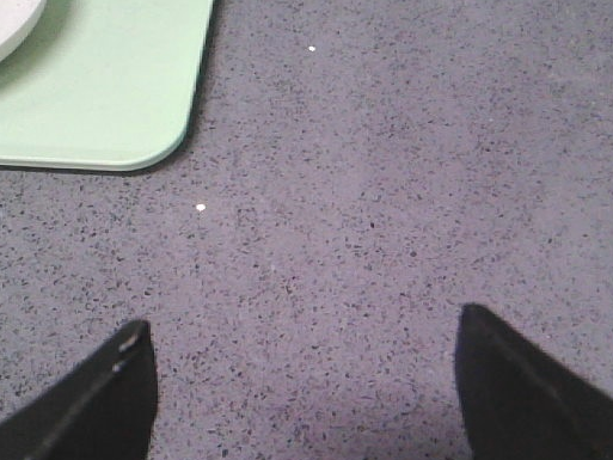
Estimate how far from the lens the spot at pixel [378, 146] is. [millimeters] No need to be exact. Number only.
=> 345
camera distance: the spot at pixel [120, 411] less than the spot at pixel [431, 244]?
=> Yes
Camera distance of the spot at pixel [155, 149]? [millimeters] No need to be exact. Number only.
=> 327
the spot at pixel [470, 292] or the spot at pixel [118, 62] nearer to camera
=> spot at pixel [470, 292]
Compute the depth of the spot at pixel [448, 273] in camera coordinates. [millimeters] No need to be exact. Number only.
=> 302
The spot at pixel [120, 411] and the spot at pixel [470, 292]: distance? [millimeters] No need to be exact. Number only.
=> 231
